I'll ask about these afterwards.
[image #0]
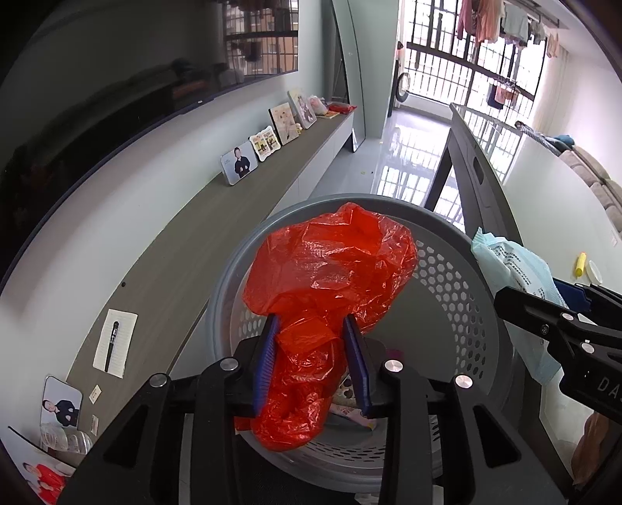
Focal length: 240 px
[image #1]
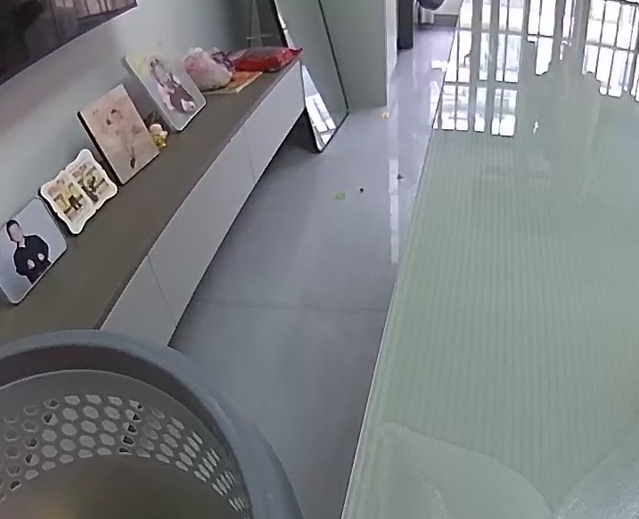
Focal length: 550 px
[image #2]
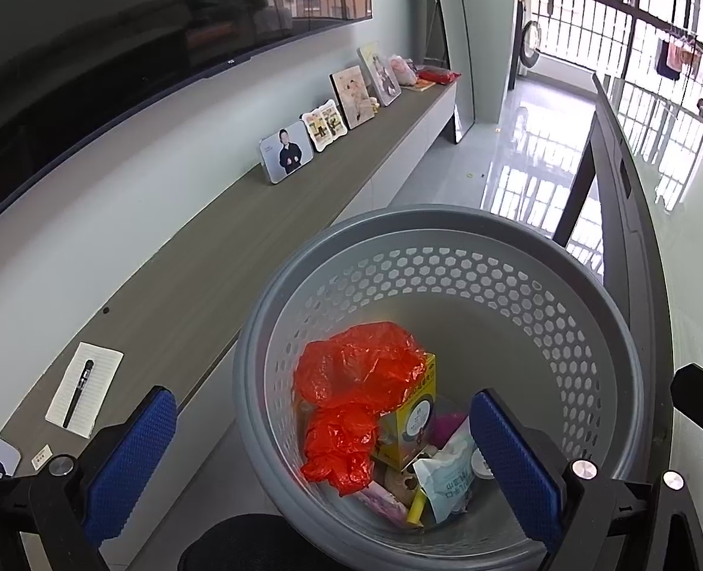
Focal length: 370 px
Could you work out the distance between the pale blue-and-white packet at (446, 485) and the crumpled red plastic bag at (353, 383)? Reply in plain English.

I get 6.8 inches.

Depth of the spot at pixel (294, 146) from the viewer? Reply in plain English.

Maybe 35.9 inches.

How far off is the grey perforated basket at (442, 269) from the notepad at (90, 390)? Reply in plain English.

I get 23.7 inches.

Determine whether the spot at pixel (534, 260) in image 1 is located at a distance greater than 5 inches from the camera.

yes

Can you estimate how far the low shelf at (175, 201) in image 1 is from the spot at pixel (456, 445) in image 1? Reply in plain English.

roughly 38.2 inches

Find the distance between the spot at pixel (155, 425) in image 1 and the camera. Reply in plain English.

Its depth is about 10.6 inches.

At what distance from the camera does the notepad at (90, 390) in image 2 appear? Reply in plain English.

About 19.8 inches from the camera.

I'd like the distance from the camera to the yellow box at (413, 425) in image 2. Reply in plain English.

About 13.3 inches.

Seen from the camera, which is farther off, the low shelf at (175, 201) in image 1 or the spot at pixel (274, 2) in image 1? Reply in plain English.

The spot at pixel (274, 2) in image 1, by depth.

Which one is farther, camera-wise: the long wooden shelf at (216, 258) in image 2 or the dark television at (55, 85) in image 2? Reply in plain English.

The long wooden shelf is farther.

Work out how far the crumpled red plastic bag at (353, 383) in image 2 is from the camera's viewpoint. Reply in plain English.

That's 9.7 inches.

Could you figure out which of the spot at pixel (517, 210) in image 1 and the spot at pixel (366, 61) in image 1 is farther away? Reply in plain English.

The spot at pixel (366, 61) in image 1, it's more distant.

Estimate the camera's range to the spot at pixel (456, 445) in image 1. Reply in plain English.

About 6.5 inches.

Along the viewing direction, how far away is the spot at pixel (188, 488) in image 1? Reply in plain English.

The spot at pixel (188, 488) in image 1 sits about 11.4 inches away.

